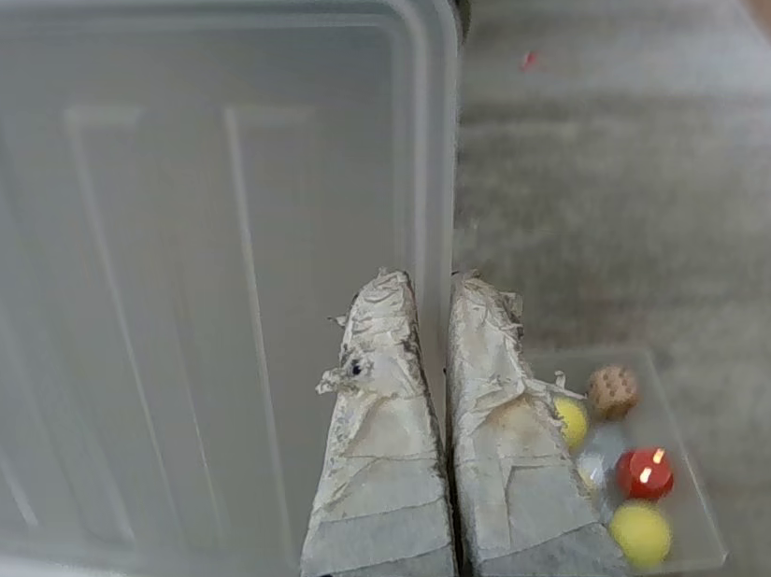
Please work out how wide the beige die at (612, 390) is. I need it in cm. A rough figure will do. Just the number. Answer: 6
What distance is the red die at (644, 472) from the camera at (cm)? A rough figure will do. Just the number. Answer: 69
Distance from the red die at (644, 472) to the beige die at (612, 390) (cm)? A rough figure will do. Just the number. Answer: 11
